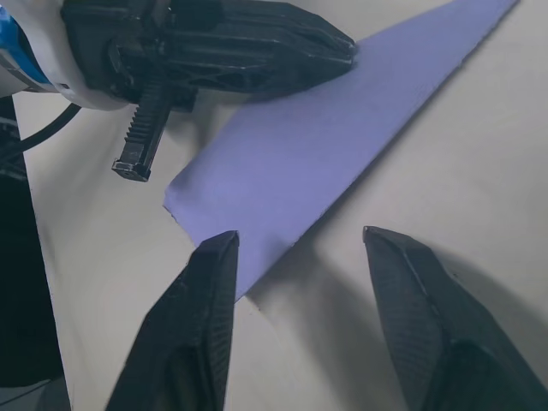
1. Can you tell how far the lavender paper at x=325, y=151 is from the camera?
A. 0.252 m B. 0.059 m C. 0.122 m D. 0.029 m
C.
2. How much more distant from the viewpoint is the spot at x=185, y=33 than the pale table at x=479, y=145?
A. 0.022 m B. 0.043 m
A.
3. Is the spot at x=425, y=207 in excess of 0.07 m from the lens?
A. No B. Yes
B.
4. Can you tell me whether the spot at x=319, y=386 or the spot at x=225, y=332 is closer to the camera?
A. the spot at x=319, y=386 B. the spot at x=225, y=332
B.
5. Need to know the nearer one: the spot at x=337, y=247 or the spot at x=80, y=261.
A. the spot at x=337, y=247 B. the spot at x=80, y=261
A.
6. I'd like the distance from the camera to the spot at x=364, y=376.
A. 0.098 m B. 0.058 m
A.
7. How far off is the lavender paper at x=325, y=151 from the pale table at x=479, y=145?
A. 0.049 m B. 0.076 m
A.
